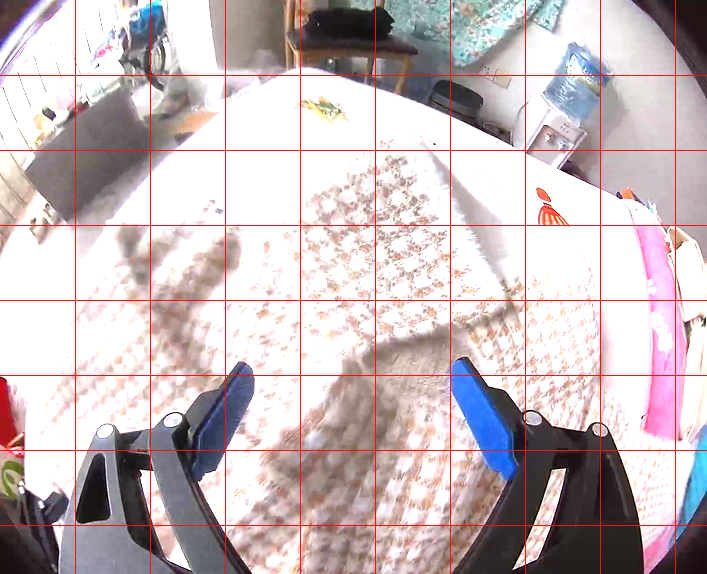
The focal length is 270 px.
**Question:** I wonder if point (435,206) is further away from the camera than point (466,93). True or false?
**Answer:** false

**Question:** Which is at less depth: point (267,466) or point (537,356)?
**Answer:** That's point (267,466).

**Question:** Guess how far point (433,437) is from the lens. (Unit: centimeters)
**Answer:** I'd say 12.2cm.

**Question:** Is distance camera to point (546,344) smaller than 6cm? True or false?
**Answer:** false

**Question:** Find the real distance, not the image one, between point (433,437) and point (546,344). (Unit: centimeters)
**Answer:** About 8.5cm apart.

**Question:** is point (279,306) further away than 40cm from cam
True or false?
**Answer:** false

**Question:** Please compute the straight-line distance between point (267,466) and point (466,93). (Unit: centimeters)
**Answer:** 139.3cm or so.

